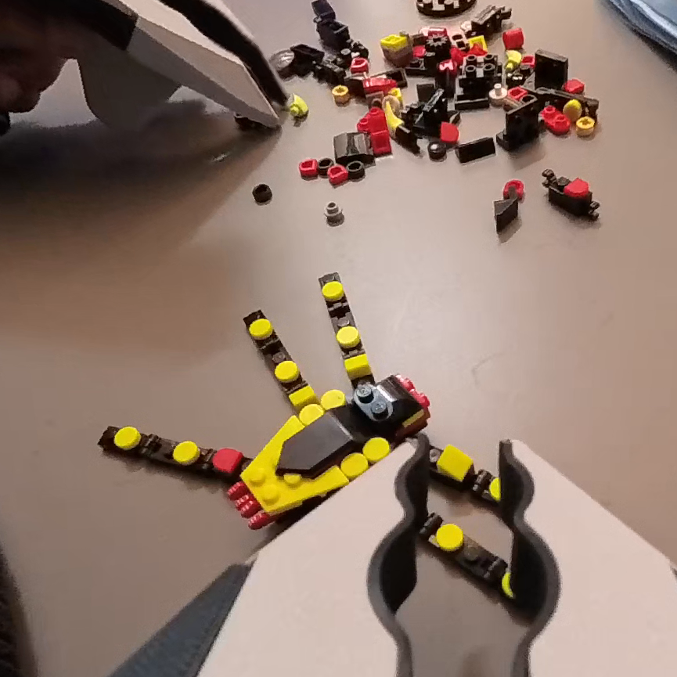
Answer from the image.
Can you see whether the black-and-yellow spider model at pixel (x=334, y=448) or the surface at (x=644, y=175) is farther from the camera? the surface at (x=644, y=175)
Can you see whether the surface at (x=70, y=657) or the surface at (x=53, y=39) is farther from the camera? the surface at (x=53, y=39)
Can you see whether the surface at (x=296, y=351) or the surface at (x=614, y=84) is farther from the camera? the surface at (x=614, y=84)
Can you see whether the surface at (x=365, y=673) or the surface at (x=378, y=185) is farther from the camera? the surface at (x=378, y=185)
